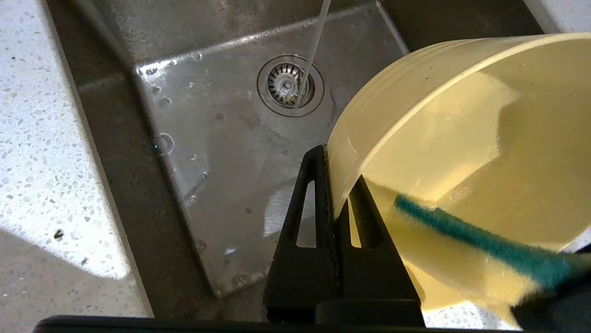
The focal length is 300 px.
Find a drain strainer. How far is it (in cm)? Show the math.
Position in the image: (280, 84)
Edge pixels: (257, 86), (323, 86)
Apparent span = 323 - 257 = 66 px
Physical span ≈ 11.8 cm
Depth = focal length · physical span / apparent span = 300 · 11.8 / 66 = 53.6 cm
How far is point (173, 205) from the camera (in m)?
0.438
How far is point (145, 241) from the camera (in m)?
0.280
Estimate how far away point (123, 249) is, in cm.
23.1
